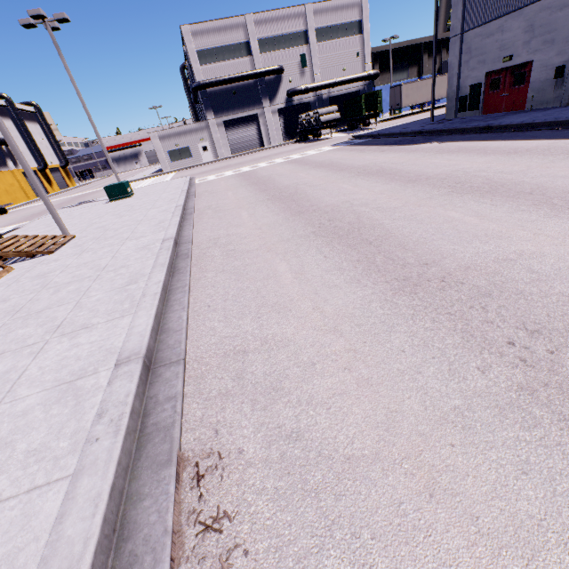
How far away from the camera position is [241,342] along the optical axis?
3.64m

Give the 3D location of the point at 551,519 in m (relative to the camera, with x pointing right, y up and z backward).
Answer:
(1.54, -1.36, -1.64)

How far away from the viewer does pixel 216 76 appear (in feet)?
122

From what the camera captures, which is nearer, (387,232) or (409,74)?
(387,232)

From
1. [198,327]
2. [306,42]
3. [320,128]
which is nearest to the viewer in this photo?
[198,327]

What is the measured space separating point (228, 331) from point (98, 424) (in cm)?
174

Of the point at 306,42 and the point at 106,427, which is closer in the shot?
the point at 106,427

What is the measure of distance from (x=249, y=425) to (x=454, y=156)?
40.5 feet

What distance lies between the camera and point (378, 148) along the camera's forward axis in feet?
57.0

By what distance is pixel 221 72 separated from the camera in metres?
37.2

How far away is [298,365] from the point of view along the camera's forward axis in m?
3.09

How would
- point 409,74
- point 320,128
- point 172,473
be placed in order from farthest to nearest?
point 409,74 > point 320,128 > point 172,473

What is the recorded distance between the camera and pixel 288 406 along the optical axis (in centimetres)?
267

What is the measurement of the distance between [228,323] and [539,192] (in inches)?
272

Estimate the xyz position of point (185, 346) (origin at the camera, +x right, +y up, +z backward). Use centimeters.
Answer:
(-130, -81, -374)

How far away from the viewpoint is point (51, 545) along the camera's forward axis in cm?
179

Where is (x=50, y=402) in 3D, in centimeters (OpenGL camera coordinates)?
(-247, -124, -300)

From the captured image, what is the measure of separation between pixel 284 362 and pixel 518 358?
2226 mm

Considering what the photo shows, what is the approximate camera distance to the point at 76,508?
196 centimetres

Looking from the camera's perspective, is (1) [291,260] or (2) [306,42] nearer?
(1) [291,260]

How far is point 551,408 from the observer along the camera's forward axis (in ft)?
7.13

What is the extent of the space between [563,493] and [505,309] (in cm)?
193

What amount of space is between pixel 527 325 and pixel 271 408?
2735 mm
